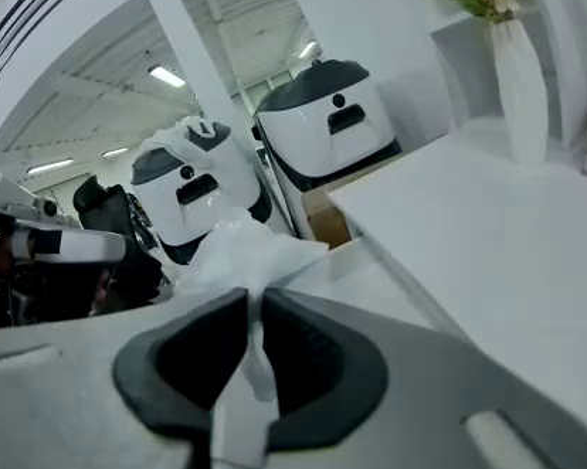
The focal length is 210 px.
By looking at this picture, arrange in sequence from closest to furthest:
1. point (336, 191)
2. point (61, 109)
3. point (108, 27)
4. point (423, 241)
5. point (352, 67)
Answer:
point (423, 241) < point (336, 191) < point (352, 67) < point (108, 27) < point (61, 109)

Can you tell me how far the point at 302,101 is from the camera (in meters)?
0.704

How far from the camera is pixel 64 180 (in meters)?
3.387

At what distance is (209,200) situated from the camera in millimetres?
818

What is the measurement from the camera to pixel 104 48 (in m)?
1.125

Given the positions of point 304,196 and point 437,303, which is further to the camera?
point 304,196

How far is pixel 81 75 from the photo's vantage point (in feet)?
4.224

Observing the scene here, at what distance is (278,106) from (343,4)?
0.748 metres

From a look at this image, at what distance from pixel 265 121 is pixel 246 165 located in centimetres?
22.4

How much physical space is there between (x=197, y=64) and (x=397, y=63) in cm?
131.6

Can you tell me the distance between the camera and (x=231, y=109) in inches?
51.14

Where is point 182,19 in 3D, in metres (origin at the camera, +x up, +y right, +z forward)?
(1.544, -0.768, 0.909)

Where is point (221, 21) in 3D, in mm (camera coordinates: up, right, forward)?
(2916, -899, 1917)

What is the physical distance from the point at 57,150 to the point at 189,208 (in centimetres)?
468.7

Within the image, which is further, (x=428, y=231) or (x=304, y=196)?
(x=304, y=196)

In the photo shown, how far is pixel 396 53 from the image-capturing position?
0.703 m

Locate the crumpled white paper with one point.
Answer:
(243,254)

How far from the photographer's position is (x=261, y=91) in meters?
4.017
